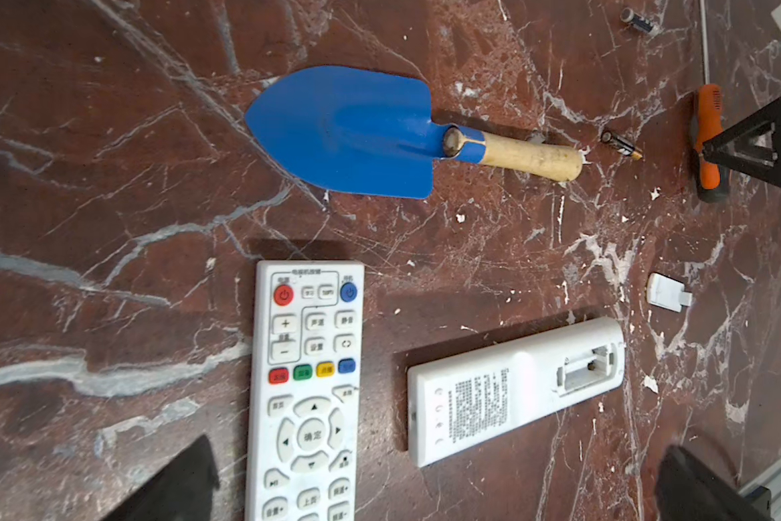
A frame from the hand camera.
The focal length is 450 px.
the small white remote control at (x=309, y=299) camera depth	205 millimetres
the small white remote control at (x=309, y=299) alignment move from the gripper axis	54 millimetres left, then 36 millimetres down
